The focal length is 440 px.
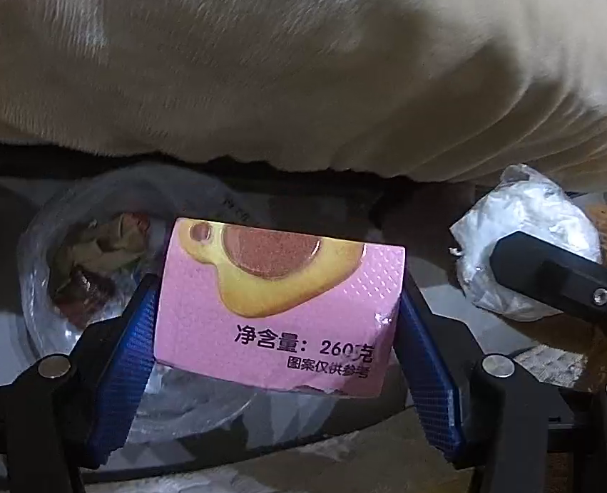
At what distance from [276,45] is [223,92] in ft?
0.07

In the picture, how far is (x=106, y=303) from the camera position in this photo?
0.43 meters

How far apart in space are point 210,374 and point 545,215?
12.9cm

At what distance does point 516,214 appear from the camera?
149mm

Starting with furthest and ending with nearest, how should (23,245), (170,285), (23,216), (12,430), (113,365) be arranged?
(23,216), (23,245), (170,285), (113,365), (12,430)

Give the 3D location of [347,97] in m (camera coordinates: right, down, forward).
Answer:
(0.015, -0.048, 0.136)

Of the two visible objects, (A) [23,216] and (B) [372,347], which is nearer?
(B) [372,347]

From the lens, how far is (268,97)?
0.416 feet

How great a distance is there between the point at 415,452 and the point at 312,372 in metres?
0.38

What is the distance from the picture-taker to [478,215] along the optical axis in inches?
5.89

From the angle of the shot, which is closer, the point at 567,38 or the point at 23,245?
the point at 567,38

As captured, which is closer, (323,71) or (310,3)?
(310,3)

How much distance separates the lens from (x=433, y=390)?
0.08 meters

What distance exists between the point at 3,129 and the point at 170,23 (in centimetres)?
6.9

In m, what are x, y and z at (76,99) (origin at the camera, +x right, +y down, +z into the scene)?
(-0.063, -0.039, 0.105)

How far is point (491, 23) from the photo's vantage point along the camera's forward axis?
0.12m

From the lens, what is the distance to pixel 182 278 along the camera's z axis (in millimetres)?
105

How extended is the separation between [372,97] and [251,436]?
0.49 m

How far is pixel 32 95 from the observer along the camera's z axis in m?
0.10

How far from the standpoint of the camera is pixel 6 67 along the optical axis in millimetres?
84

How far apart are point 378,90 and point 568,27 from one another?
110 mm

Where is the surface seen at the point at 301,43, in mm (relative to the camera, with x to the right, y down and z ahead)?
(0, -53, 107)

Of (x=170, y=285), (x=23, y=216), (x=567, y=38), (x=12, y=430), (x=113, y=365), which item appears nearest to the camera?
(x=12, y=430)
